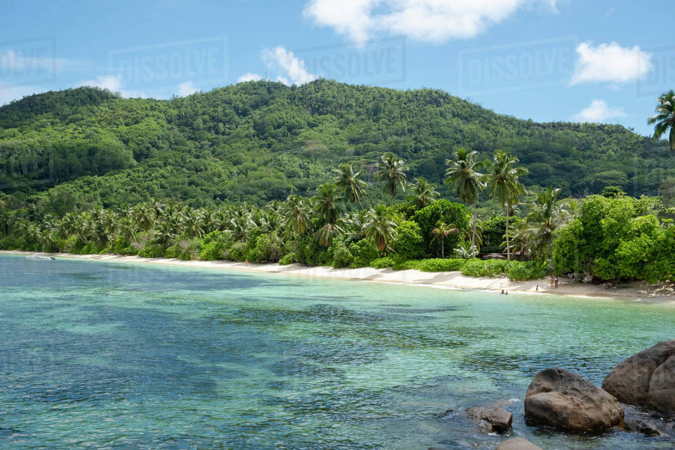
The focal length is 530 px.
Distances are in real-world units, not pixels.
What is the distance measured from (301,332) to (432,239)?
42973mm

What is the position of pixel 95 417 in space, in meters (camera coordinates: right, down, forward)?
(-7.37, 5.88, 16.05)

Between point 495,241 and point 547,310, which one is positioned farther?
point 495,241

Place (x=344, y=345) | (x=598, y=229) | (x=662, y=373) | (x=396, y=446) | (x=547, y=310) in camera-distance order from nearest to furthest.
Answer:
1. (x=396, y=446)
2. (x=662, y=373)
3. (x=344, y=345)
4. (x=547, y=310)
5. (x=598, y=229)

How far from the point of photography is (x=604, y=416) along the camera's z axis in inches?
587

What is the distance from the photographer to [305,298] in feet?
165

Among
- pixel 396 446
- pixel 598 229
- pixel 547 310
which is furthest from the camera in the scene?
pixel 598 229

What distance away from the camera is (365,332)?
103 feet

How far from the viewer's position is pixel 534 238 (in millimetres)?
55906

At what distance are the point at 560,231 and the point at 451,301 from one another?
1375 centimetres

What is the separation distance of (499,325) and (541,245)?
25808 millimetres

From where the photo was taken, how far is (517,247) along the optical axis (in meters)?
68.9

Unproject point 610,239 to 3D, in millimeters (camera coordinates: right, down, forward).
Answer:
(24059, 1313, 46344)

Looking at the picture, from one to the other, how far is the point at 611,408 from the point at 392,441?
6.58 metres

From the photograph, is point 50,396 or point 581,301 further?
point 581,301

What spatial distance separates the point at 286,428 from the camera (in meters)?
15.1

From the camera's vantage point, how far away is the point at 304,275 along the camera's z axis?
7975 centimetres

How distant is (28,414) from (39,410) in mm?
371

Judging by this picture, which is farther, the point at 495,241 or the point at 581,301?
the point at 495,241

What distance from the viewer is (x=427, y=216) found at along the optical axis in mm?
71250

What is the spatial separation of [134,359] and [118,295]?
3006 cm

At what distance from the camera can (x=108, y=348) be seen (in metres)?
26.8

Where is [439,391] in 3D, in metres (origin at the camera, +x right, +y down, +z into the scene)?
(3.66, 6.01, 18.95)
